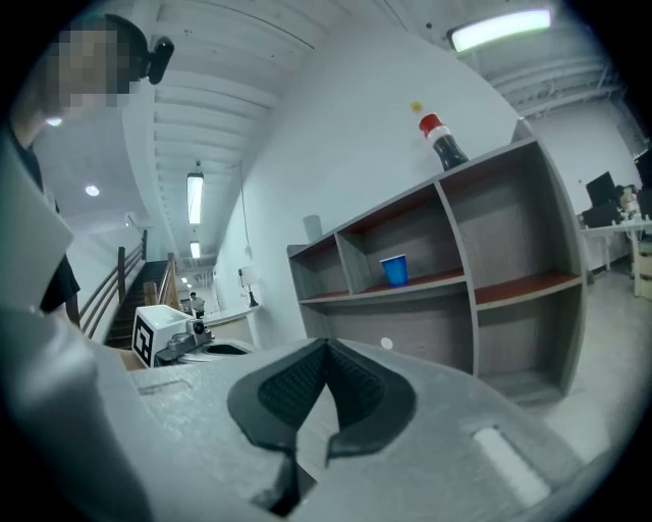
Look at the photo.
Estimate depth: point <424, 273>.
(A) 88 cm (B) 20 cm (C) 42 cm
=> (C) 42 cm
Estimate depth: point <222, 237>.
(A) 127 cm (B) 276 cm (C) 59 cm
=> (B) 276 cm
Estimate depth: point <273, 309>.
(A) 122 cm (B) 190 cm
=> (A) 122 cm
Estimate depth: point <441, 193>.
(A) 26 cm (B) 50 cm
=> (A) 26 cm
